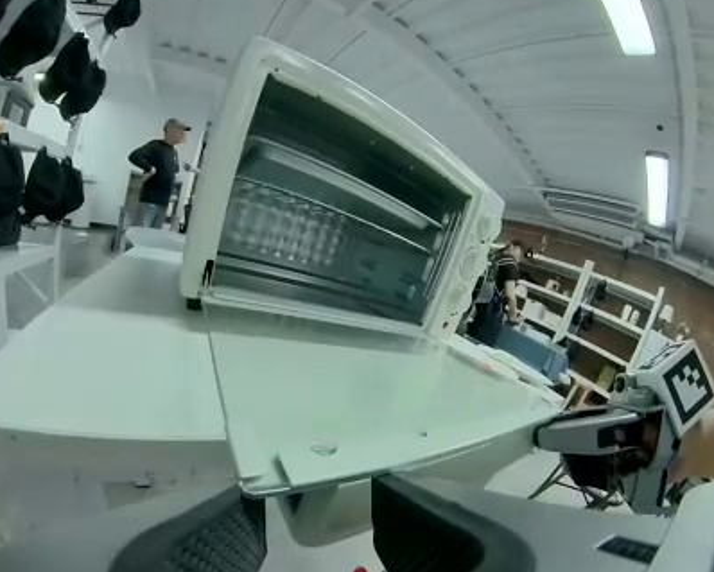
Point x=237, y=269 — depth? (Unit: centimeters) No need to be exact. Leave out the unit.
28

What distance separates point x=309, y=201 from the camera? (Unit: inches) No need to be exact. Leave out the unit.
13

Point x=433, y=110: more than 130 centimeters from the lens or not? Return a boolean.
true

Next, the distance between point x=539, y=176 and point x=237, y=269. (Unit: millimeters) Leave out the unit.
4338

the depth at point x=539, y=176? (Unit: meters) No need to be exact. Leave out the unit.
3.41

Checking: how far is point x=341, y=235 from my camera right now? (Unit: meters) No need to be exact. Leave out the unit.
0.35

